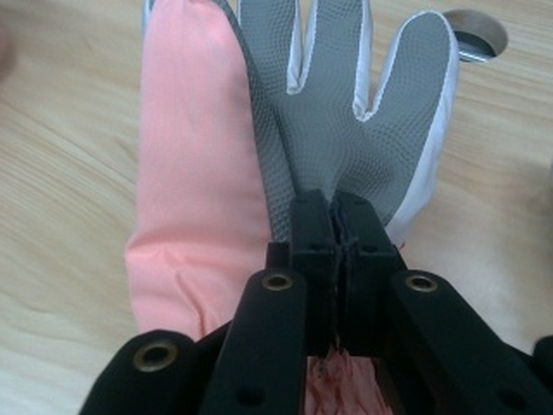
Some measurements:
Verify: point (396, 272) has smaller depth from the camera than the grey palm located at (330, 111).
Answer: Yes
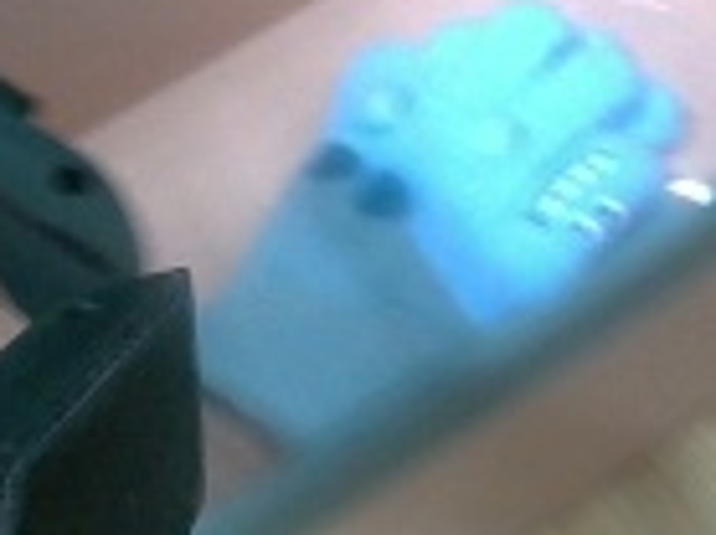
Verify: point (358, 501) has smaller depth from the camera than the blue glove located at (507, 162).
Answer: Yes
